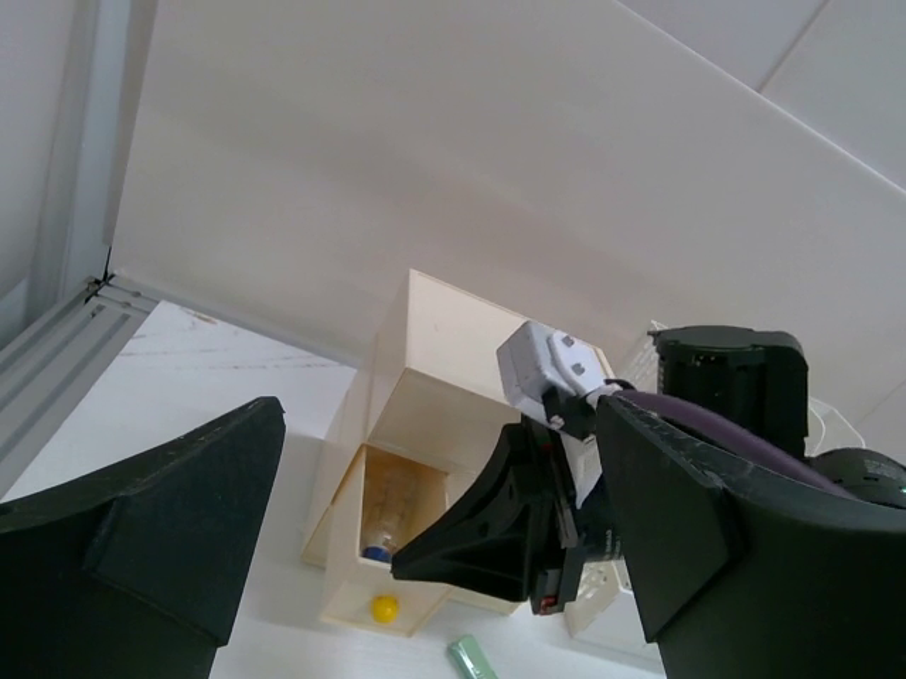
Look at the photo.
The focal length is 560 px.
> Suppose you drive the end effector forward by 33 mm. Would you still come up short of the yellow knob at (385, 607)? True or false?
False.
> Should the end effector go left or right so it's aligned with the yellow knob at (385, 607)?
left
